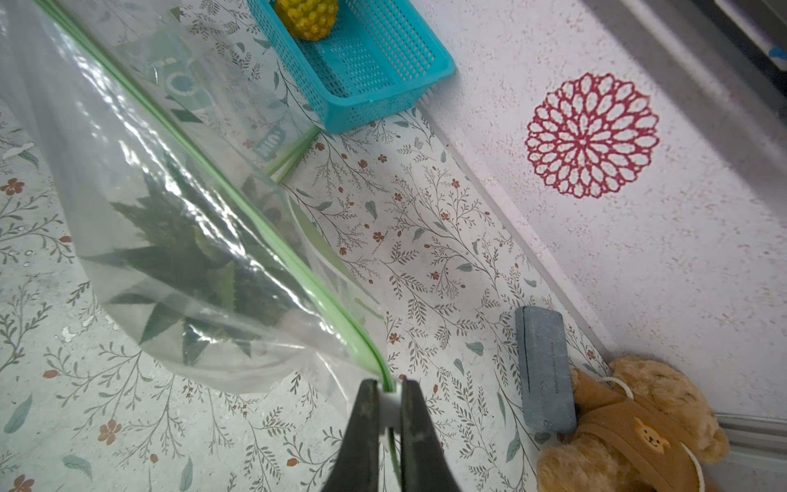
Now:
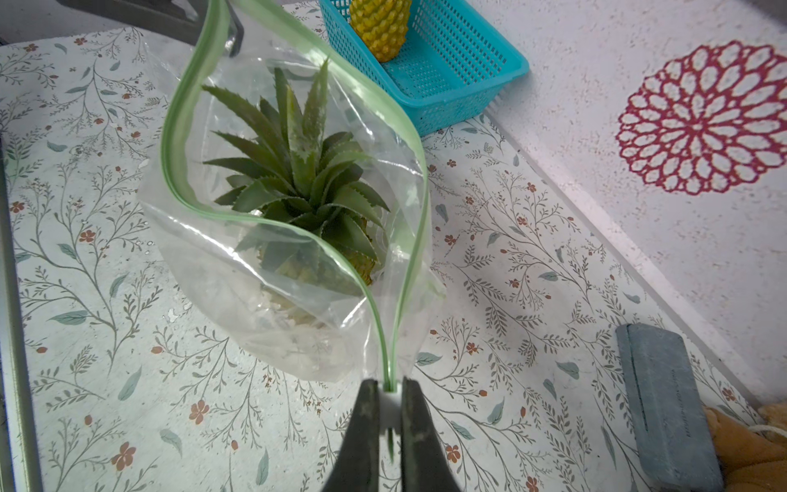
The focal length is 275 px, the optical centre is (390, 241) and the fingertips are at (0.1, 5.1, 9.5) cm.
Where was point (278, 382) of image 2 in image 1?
[201, 391]
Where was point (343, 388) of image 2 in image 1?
[270, 389]
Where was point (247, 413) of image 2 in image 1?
[167, 426]
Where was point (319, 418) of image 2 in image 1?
[246, 420]
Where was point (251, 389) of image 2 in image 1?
[170, 401]
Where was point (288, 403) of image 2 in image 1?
[212, 410]
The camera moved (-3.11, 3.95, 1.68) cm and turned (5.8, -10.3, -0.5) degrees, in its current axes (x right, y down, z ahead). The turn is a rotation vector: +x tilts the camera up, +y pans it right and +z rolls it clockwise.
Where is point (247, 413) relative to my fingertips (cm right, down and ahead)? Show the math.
Same point in image 1: (167, 426)
Lens distortion: small, but non-square pixels can throw off triangulation
Depth ≈ 28.5 cm
Right of the camera ≈ -14.8 cm
Down from the camera ≈ 16.7 cm
From the fingertips = (right, down, depth) − fingertips = (-14.8, 16.7, 28.5) − (0.1, 5.1, 9.5) = (-14.9, 11.6, 19.0) cm
Would closing now pinch that exact spot? no
